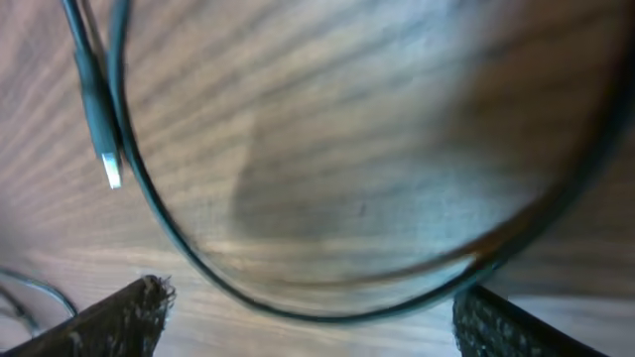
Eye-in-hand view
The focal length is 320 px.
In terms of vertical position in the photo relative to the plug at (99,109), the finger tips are further down.
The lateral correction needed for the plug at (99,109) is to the left.
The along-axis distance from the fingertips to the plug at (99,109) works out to 4.8 centimetres.
